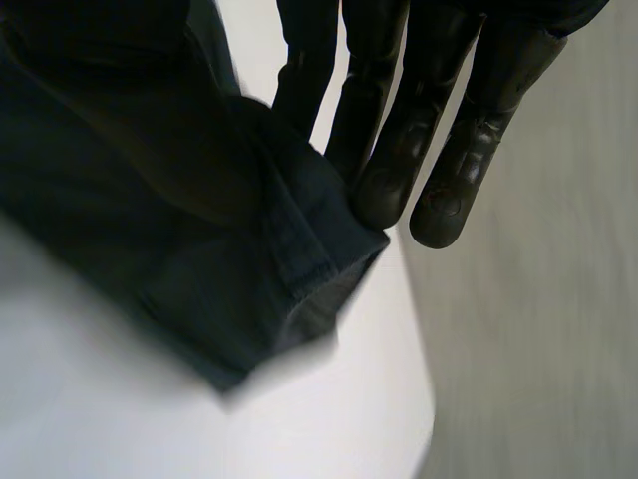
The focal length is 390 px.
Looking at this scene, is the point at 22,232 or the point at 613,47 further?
the point at 613,47

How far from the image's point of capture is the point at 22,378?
0.177 metres

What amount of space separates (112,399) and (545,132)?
23.97 inches

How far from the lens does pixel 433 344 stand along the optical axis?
0.669 meters

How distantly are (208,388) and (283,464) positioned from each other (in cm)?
11.4

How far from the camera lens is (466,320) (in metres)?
0.639

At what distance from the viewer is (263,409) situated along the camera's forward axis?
31.4 cm

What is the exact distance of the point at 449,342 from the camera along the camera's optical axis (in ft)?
2.150

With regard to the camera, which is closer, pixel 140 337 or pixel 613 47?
pixel 140 337

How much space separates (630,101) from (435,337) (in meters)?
0.436

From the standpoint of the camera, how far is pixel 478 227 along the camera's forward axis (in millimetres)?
615

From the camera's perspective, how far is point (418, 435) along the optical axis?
594mm

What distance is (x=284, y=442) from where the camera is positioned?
32.9 centimetres

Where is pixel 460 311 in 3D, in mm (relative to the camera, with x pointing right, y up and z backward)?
(237, -124, -642)

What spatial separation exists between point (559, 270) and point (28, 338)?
62.2cm

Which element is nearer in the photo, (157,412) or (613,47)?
(157,412)

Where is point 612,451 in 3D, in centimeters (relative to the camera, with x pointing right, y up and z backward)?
(42.2, -30.6, -55.4)

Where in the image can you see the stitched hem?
[300,270]
